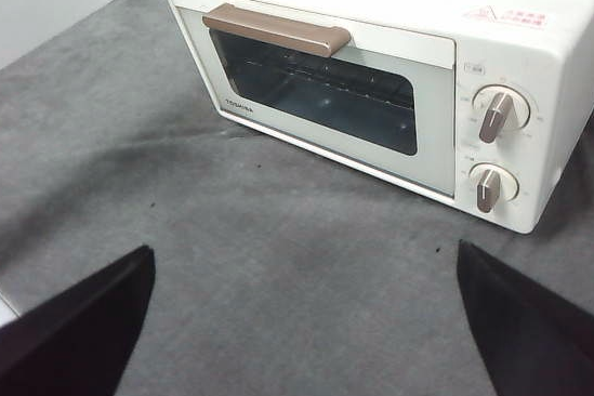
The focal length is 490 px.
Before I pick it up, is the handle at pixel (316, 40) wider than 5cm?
no
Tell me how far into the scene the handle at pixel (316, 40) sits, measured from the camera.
36.4cm
